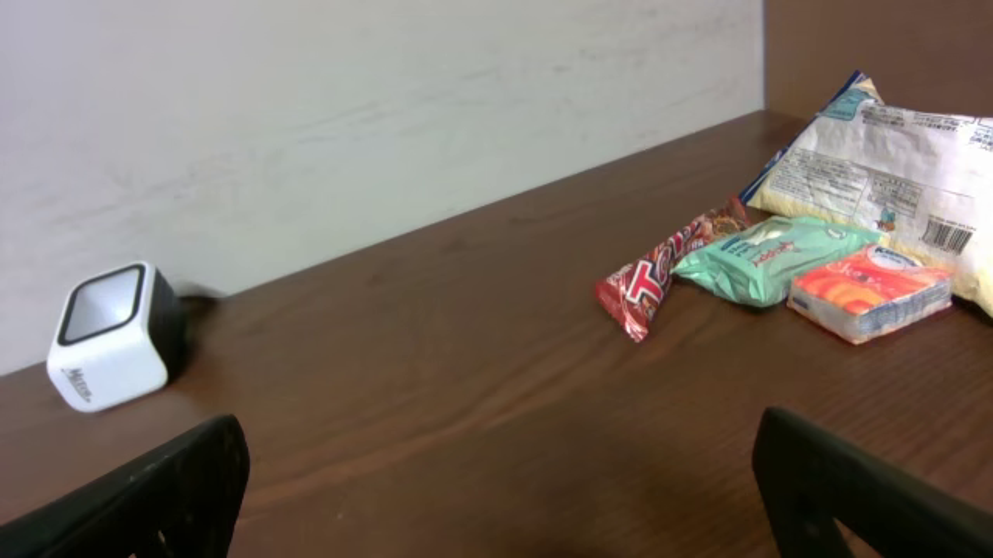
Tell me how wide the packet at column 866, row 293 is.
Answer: Something like 75 mm.
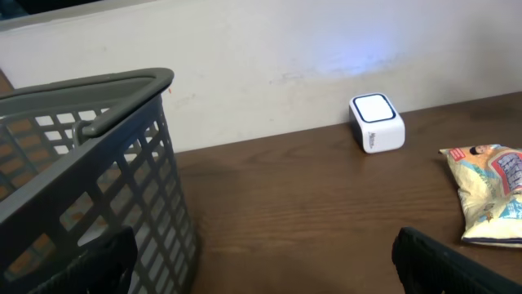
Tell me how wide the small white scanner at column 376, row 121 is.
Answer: Something like 97 mm.
